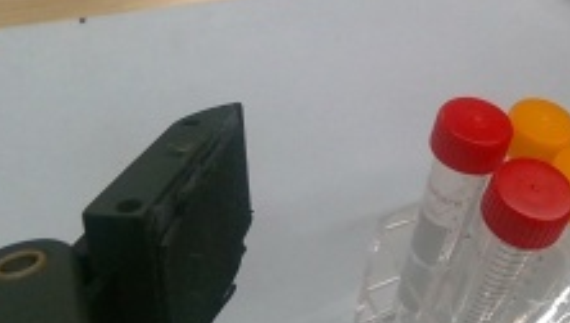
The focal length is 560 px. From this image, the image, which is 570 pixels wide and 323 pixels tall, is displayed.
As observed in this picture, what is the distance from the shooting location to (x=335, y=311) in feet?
0.800

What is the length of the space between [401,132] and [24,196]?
0.637 feet

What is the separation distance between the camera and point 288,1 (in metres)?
0.414

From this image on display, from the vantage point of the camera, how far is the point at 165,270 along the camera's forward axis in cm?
7.1

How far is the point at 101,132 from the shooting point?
12.48 inches

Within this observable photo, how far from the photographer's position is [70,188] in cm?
29.0

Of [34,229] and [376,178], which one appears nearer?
[34,229]

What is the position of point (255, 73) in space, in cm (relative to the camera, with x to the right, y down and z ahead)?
(-1.7, -5.6, 35.5)

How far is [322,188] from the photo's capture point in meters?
0.291

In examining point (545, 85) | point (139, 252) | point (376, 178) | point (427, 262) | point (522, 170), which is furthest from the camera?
point (545, 85)

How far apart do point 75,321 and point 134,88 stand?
0.298m

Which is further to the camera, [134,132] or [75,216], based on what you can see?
[134,132]

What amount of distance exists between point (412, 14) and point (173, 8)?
17.2cm

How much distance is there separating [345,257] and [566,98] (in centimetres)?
19.8

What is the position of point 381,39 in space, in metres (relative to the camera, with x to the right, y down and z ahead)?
(0.068, -0.086, 0.384)

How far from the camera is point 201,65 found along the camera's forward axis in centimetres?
35.9

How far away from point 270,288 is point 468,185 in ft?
0.421

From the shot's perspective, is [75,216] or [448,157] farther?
[75,216]

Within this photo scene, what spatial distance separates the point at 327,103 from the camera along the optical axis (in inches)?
13.29

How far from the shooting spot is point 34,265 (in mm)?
68

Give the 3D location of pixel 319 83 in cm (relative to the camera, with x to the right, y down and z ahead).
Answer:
(2.3, -4.9, 35.0)

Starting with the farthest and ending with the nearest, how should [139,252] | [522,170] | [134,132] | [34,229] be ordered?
[134,132] > [34,229] > [522,170] > [139,252]

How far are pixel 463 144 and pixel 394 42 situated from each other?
0.260 m
